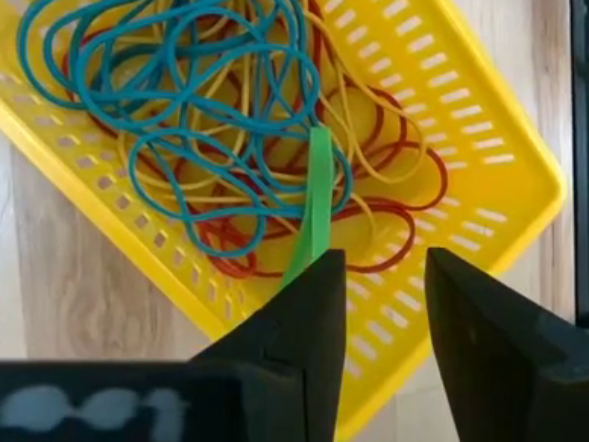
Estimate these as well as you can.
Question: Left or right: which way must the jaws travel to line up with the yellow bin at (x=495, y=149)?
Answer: Right.

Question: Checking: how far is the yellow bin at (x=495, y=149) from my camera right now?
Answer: 0.168 m.

